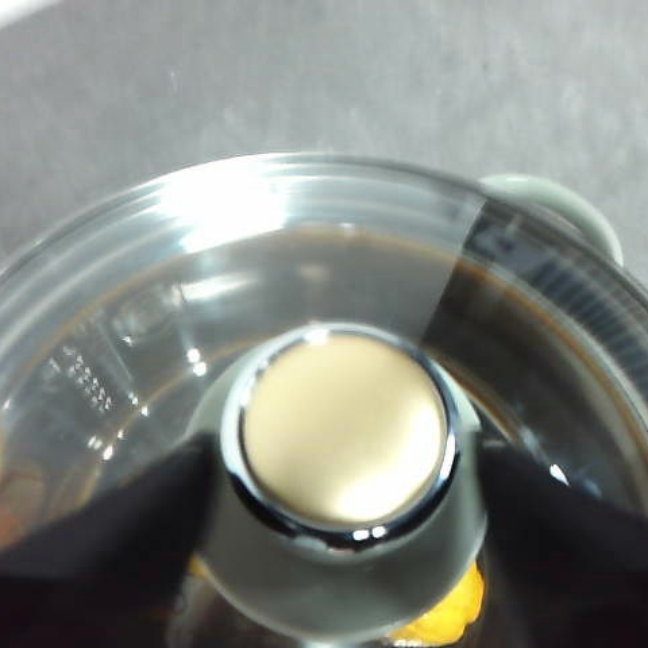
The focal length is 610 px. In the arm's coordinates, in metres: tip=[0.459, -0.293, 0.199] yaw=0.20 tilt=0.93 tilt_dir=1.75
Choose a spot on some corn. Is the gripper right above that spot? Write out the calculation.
Corn: pixel (442, 624)
Spot straight below the gripper: (342, 448)
Offset right in the picture ≈ 0.036 m
Offset up in the picture ≈ -0.022 m
Picture right, in the arm's axes = (cos(yaw), sin(yaw)) = (cos(0.20), sin(0.20)) = (0.980, 0.199)
Picture up, in the arm's axes = (-sin(yaw), cos(yaw)) = (-0.199, 0.980)
Move = offset right · picture right + offset up · picture up = 0.036 · (0.980, 0.199) + (-0.022) · (-0.199, 0.980) = (0.040, -0.014) m
Goal = tip + move = (0.459, -0.293) + (0.040, -0.014) = (0.499, -0.307) m
Length of the move = √(0.040² + (-0.014)²) = 0.042 m
Lined up (within 0.02 m)? 0.042 ≥ 0.02, so no
